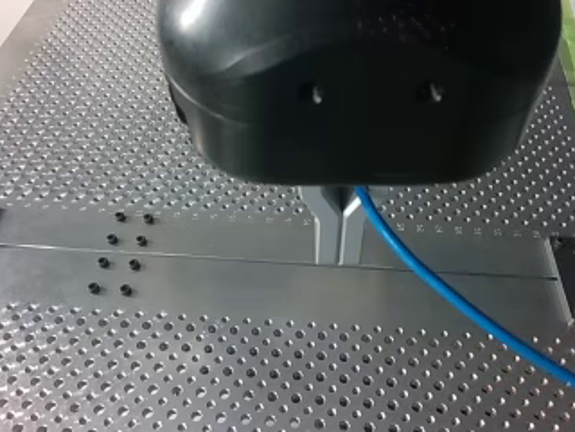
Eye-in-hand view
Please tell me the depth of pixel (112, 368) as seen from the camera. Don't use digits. Forty-seven centimetres
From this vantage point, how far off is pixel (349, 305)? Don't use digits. Fifty-one centimetres
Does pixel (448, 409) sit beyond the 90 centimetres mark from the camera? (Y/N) N
